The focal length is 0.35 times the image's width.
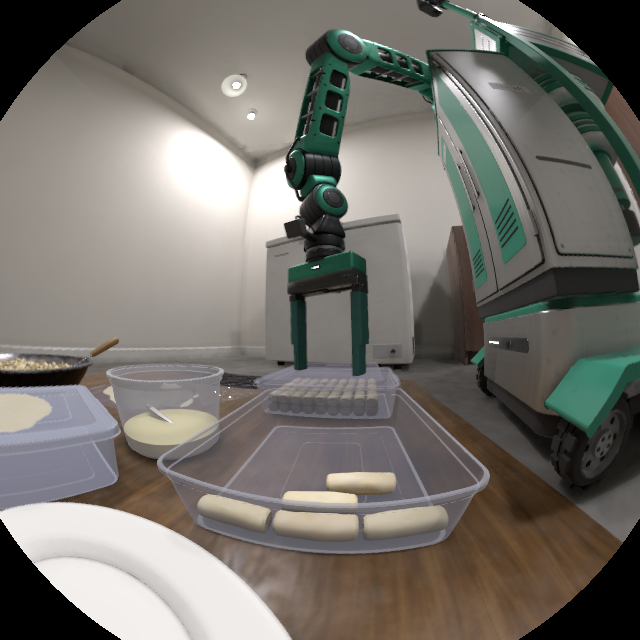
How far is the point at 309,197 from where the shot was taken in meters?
0.342

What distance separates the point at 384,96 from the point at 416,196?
1253 millimetres

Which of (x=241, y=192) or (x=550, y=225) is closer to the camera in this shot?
(x=550, y=225)

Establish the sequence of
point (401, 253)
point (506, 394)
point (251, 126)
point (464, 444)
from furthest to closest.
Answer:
point (251, 126), point (401, 253), point (506, 394), point (464, 444)

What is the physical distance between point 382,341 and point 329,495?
0.984m

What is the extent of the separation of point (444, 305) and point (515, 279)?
139.6 cm

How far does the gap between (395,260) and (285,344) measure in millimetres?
791

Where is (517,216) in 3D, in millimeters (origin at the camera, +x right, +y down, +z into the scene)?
(257, -135, 194)

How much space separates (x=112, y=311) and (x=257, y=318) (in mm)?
1374

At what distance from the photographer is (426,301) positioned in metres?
1.552

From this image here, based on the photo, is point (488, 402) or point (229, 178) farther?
point (229, 178)

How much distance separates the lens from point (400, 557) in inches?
3.95

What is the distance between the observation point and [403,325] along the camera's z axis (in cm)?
106.6

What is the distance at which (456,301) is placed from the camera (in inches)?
50.11

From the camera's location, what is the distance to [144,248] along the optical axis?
1.311 metres

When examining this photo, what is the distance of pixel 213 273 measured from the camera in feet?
6.501

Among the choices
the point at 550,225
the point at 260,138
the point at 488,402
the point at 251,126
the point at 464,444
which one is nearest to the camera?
the point at 550,225

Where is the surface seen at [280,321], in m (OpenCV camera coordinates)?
(-0.242, 0.009, 1.376)

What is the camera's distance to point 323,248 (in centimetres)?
33.7

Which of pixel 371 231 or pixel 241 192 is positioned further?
pixel 241 192

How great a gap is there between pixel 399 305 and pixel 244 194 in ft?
7.600

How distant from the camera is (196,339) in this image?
178.2 cm

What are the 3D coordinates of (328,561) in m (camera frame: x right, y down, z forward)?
(0.007, 0.191, 0.106)
